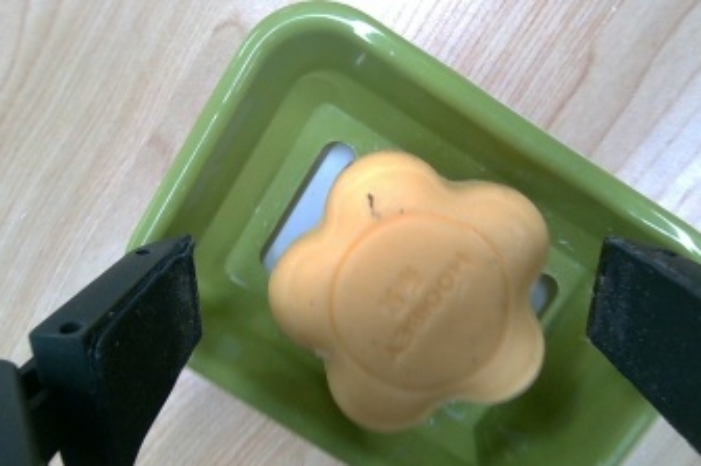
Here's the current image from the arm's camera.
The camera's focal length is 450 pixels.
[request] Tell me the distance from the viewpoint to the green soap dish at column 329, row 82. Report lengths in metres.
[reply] around 0.120 m
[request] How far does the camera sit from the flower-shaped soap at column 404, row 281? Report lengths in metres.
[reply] around 0.095 m
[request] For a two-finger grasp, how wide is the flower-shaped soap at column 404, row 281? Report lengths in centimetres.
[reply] around 5.6 cm
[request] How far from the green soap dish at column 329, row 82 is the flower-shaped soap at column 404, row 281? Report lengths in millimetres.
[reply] around 60 mm
